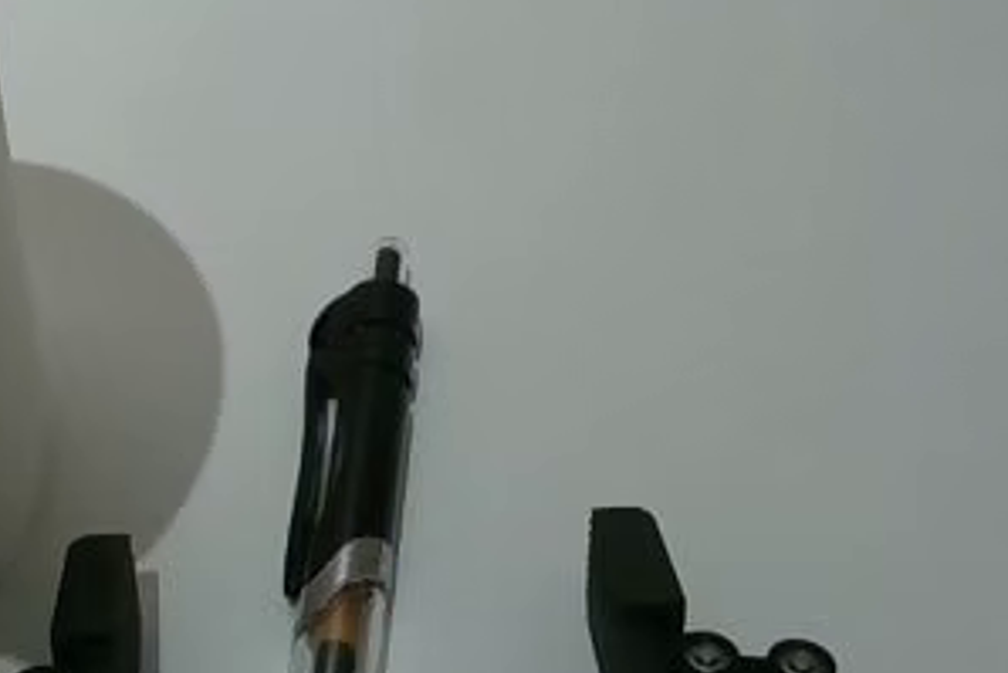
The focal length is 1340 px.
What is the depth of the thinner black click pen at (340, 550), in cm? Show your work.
Real span ≈ 1.4 cm
Edges: (290, 545), (394, 556)
Apparent span = √((394 − 290)² + (556 − 545)²) = 105 px
Depth = focal length × real span / apparent span = 1340 × 1.4 / 105 = 17.9 cm
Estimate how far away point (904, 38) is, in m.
0.242
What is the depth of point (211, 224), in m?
0.223
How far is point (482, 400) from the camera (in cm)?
19.7
